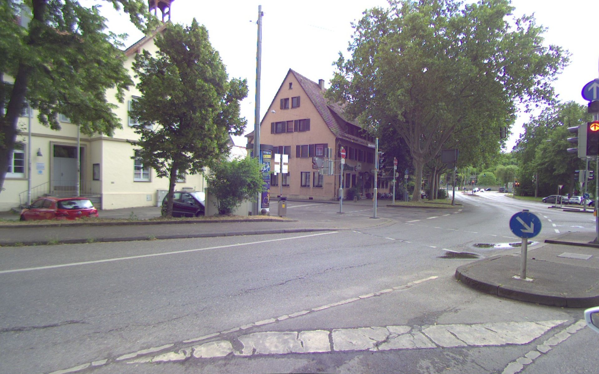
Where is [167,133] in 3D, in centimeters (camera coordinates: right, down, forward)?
(-541, -217, 1238)

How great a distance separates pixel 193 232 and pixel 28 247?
3475 millimetres

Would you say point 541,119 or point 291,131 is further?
point 541,119

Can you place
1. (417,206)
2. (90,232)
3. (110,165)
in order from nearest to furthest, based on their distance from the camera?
1. (90,232)
2. (110,165)
3. (417,206)

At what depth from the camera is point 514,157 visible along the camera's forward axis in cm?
7775

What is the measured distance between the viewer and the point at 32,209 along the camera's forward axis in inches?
497

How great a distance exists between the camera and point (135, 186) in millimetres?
21971

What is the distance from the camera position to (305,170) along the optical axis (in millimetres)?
37145

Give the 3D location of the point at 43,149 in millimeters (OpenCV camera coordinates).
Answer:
(-16751, -2468, 19941)

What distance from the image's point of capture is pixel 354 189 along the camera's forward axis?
34651mm

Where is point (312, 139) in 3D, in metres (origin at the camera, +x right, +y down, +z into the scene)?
(1.16, -5.23, 33.81)

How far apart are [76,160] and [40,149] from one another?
7.63 feet

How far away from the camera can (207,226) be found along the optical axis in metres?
9.56

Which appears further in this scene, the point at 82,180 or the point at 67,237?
the point at 82,180

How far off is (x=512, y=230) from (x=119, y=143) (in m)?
22.9

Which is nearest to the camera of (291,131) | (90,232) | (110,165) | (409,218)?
(90,232)

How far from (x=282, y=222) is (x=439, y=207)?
17.9m

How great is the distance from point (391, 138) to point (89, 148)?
90.5ft

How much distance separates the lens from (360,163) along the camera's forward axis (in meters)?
38.6

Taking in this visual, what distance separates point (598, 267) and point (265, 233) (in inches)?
295

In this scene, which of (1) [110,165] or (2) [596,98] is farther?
(1) [110,165]

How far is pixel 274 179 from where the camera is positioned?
3688 cm

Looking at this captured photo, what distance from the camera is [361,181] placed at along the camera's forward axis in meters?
39.0
